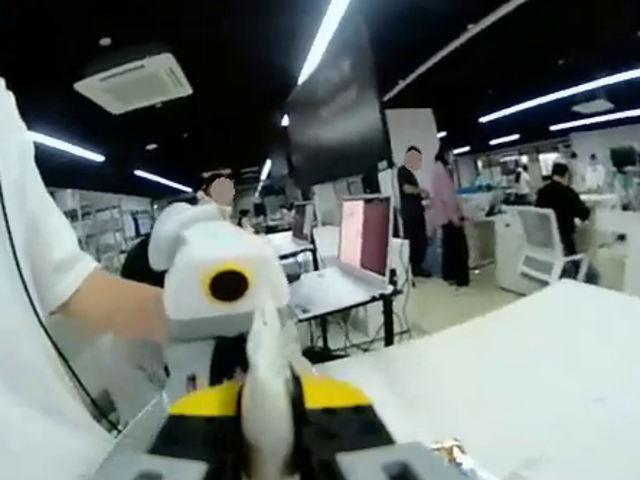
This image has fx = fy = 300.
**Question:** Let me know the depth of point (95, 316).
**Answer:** About 0.28 m.

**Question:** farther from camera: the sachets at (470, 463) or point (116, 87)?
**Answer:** Point (116, 87), I'd say.

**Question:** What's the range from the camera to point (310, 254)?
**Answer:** Maybe 1.78 m.

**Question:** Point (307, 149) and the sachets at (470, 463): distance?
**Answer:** Looks like 0.93 m.

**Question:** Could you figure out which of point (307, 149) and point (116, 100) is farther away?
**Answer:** It's point (116, 100).

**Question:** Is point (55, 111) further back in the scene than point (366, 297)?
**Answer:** Yep

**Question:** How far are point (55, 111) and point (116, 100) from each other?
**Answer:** I'd say 0.81 m.

